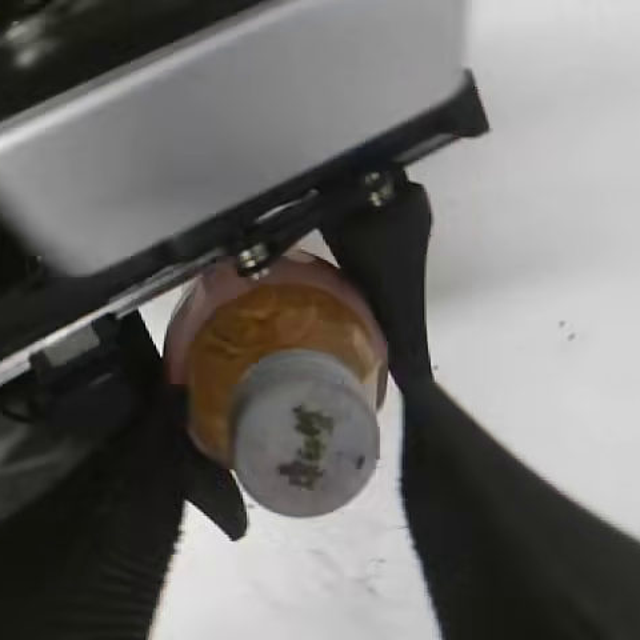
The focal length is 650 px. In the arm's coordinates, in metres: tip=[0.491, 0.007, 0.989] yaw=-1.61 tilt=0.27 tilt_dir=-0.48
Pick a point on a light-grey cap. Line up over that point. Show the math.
Light-grey cap: pixel (304, 444)
Where the gripper would land: (298, 430)
Error right in the image ≈ 0.001 m
Error up in the image ≈ -0.003 m
Image right, in the arm's axes = (cos(yaw), sin(yaw)) = (cos(-1.61), sin(-1.61)) = (-0.039, -0.999)
Image up, in the arm's axes = (-sin(yaw), cos(yaw)) = (0.999, -0.039)
Move = error right × image right + error up × image up = 0.001 × (-0.039, -0.999) + (-0.003) × (0.999, -0.039) = (-0.003, -0.001) m
New position = tip + move = (0.491, 0.007) + (-0.003, -0.001) = (0.488, 0.006) m
Length of the move = √((-0.003)² + (-0.001)²) = 0.003 m
Lined up to begin with (within 0.02 m)? 0.003 < 0.02, so yes
